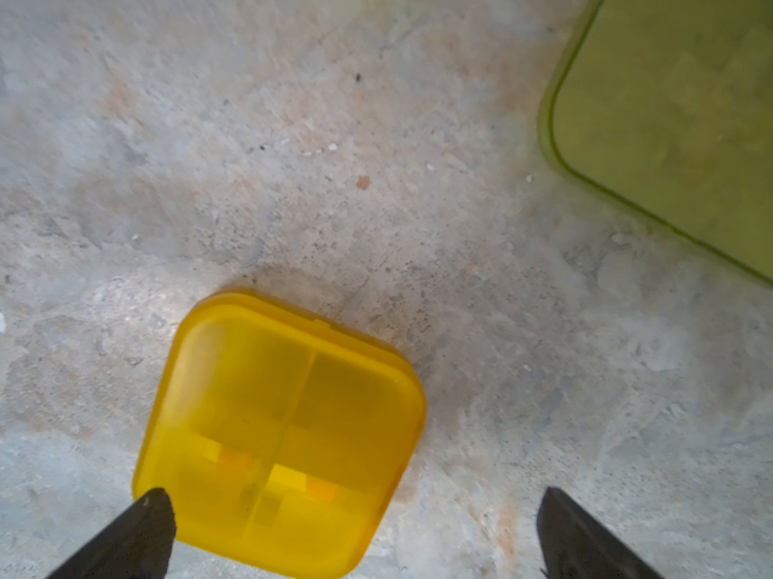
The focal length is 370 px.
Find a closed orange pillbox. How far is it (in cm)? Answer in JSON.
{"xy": [283, 433], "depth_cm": 10.4}
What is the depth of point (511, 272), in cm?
11.4
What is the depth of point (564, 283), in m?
0.12
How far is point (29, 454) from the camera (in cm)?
12.4
